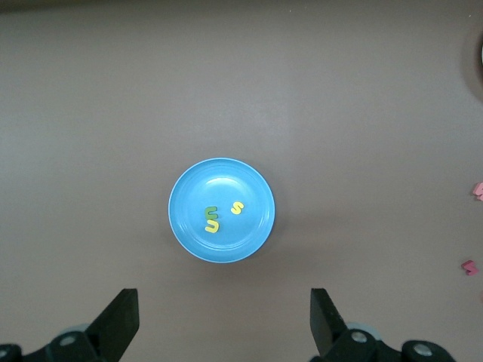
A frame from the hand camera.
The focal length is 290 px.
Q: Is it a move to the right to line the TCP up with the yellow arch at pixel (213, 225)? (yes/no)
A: no
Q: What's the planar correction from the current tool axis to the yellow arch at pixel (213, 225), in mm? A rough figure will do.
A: left by 49 millimeters and down by 51 millimeters
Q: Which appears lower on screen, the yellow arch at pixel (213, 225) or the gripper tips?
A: the gripper tips
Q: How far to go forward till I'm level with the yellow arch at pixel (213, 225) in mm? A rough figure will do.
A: 395 millimeters
